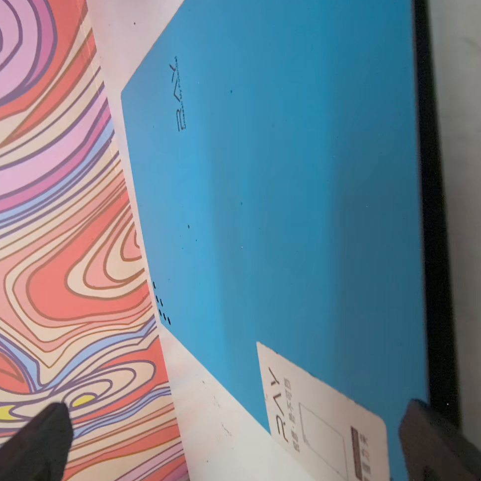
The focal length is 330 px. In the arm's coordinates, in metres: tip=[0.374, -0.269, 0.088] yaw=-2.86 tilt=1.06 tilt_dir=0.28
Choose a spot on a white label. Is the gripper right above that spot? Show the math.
White label: at (331, 434)
Going straight down, the gripper lands at: (362, 350)
Error right in the picture: about -0.003 m
Error up in the picture: about -0.048 m
Picture right, in the arm's axes = (cos(yaw), sin(yaw)) = (cos(-2.86), sin(-2.86)) = (-0.961, -0.278)
Picture up, in the arm's axes = (-sin(yaw), cos(yaw)) = (0.278, -0.961)
Move = error right * picture right + error up * picture up = -0.003 * (-0.961, -0.278) + (-0.048) * (0.278, -0.961) = (-0.010, 0.047) m
Target = tip + move = (0.374, -0.269) + (-0.010, 0.047) = (0.364, -0.222) m
Length of the move = sqrt((-0.010)^2 + 0.047^2) = 0.048 m
Lined up (within 0.02 m)? 0.048 >= 0.02, so no
